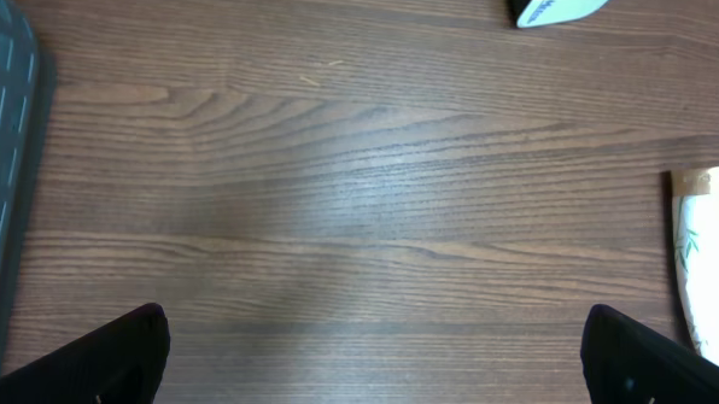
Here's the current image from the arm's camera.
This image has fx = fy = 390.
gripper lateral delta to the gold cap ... 31.4 cm right.
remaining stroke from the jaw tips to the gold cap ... 25.2 cm.
